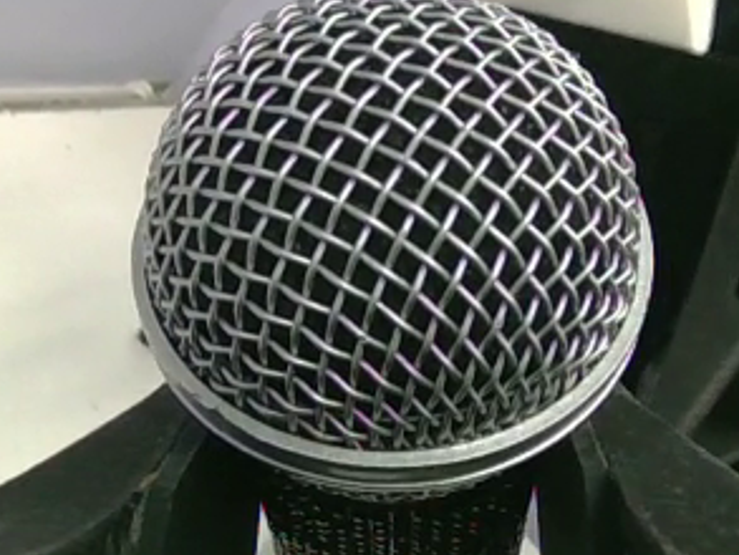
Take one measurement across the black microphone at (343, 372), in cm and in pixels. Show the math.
Real span ≈ 4.3 cm
Edges: (138, 292), (540, 449)
Span in the image = √((540 - 138)² + (449 - 292)²) = 432 px
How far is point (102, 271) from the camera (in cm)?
66.9
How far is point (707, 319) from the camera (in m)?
0.184
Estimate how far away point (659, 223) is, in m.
0.211
